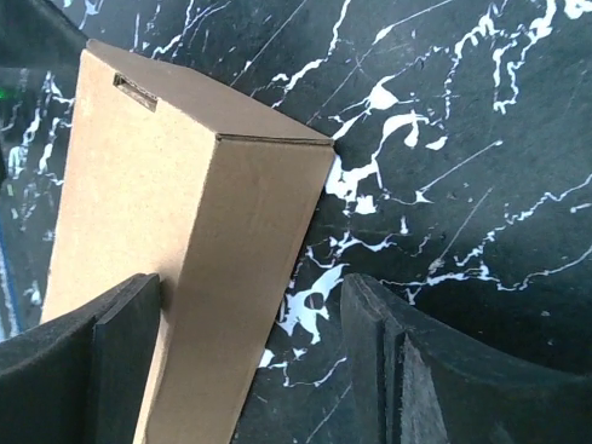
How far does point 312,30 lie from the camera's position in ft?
0.549

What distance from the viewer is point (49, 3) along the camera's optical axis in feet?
0.733

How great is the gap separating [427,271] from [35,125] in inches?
13.39

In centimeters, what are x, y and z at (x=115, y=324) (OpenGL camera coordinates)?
(-4.1, -2.3, -10.6)

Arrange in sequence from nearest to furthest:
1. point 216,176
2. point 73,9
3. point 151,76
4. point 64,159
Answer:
point 216,176 < point 151,76 < point 73,9 < point 64,159

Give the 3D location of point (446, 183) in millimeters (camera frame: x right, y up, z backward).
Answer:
(43, 11, -137)

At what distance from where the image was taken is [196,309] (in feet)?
0.490

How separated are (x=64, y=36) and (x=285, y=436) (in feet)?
0.688

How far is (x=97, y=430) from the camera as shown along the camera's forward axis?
93 mm

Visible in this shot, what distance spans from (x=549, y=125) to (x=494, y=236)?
3.1 centimetres

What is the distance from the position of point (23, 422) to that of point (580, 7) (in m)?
0.140

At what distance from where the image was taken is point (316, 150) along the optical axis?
0.504 feet

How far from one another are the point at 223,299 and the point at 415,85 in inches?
3.53

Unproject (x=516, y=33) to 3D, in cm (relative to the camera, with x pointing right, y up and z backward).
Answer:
(5.6, 4.8, -12.2)

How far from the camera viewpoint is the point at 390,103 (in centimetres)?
14.8

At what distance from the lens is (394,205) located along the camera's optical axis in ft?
0.489

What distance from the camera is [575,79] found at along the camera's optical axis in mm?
114

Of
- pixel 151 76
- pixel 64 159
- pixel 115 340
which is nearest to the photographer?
pixel 115 340

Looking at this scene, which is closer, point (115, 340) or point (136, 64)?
point (115, 340)

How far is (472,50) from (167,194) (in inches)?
3.72

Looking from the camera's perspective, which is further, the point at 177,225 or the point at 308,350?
the point at 308,350

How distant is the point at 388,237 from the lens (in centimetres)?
15.1

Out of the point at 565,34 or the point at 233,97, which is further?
the point at 233,97
